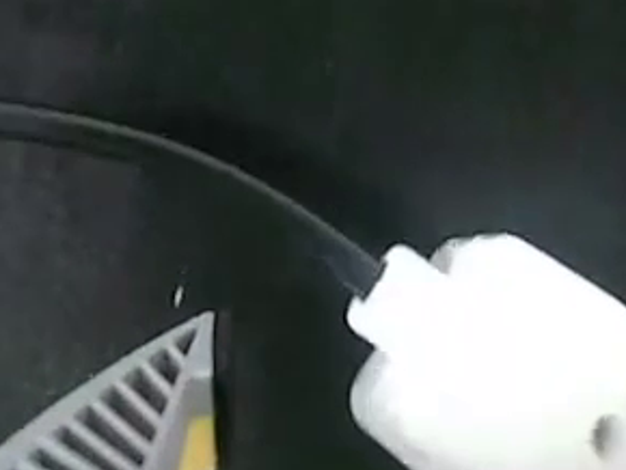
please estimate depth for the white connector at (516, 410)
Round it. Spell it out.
Five inches
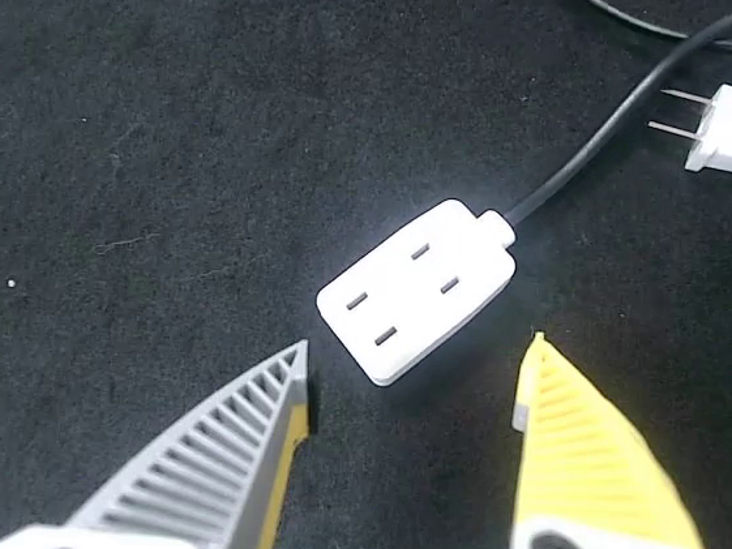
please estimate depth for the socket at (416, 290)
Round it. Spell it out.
Six inches
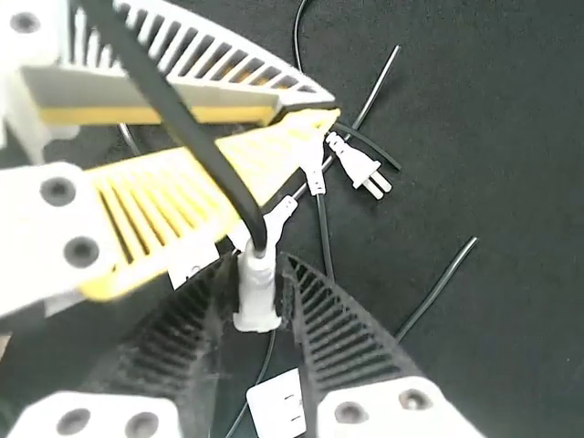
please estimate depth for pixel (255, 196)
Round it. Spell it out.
Three inches
